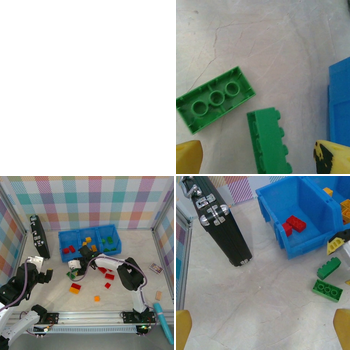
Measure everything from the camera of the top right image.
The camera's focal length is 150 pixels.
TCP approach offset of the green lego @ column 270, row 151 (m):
0.022
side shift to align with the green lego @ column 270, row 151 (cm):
right: 1.0
